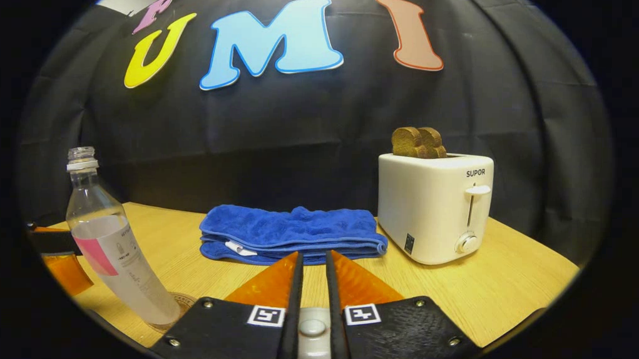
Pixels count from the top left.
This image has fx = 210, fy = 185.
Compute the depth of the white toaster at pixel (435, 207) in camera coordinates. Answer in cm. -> It's about 20.8 centimetres away.
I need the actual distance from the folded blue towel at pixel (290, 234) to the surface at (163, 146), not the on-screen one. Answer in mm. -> Around 450 millimetres.
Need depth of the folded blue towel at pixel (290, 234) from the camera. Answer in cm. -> That's 31.5 centimetres.
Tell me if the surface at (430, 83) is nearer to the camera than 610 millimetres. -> yes
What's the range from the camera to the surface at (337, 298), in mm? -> That's 84 millimetres.
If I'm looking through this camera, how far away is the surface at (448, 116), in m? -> Around 0.414 metres.
